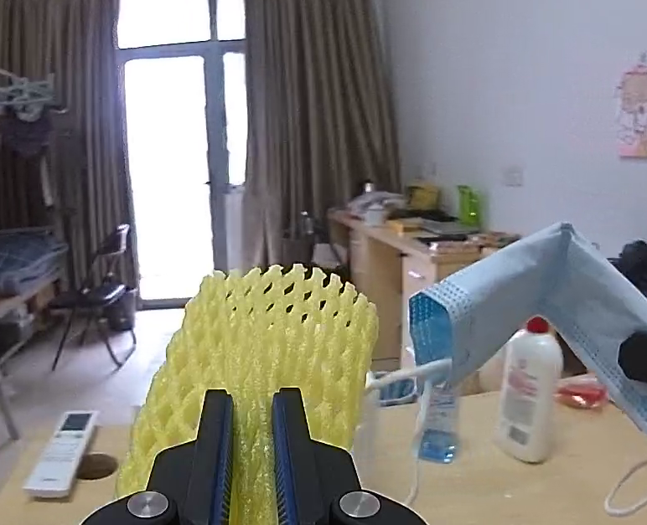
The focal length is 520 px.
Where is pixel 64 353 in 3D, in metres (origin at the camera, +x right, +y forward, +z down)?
(-1.529, 2.773, 0.550)

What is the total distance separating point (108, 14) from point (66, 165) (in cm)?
119.6

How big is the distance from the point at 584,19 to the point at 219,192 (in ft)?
9.328

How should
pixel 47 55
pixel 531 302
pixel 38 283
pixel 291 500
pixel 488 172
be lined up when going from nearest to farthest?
pixel 291 500 → pixel 531 302 → pixel 488 172 → pixel 38 283 → pixel 47 55

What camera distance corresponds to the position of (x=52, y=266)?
3058 mm

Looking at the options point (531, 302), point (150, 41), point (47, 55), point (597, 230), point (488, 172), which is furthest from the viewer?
point (150, 41)

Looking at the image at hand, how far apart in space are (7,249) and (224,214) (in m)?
1.596

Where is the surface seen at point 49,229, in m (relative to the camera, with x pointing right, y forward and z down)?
(-1.935, 3.295, -0.240)

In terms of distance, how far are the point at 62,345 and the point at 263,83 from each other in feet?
7.307

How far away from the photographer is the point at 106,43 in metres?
3.274

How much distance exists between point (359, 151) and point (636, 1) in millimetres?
2590

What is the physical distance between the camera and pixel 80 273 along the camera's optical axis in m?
3.423

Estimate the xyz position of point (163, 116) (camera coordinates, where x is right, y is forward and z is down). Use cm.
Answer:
(-117.0, 360.1, -109.3)

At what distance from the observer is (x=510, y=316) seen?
0.183 meters

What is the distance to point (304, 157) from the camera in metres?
3.642

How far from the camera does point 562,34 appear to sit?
1668mm

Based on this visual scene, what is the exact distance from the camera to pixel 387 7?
11.473 feet

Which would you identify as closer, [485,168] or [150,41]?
[485,168]

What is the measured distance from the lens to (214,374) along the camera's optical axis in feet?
0.446

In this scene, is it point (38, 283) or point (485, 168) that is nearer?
point (485, 168)

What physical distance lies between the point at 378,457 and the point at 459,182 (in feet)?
7.966

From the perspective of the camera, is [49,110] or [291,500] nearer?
[291,500]

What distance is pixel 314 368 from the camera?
140mm
